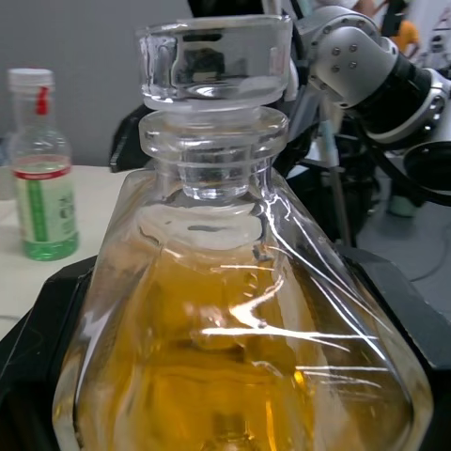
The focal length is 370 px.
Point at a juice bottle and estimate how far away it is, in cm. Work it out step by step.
Pixel: (44, 189)
Opposite edges: (30, 69), (50, 260)
Span in pixels = sqrt((50 - 30)^2 + (260 - 69)^2) = 192 px
Physical span ≈ 19.6 cm
Depth = focal length * physical span / span in pixels = 370 * 19.6 / 192 = 37.8 cm
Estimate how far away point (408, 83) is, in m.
0.266
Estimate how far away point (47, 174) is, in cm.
37.7
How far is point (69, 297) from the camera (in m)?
0.068
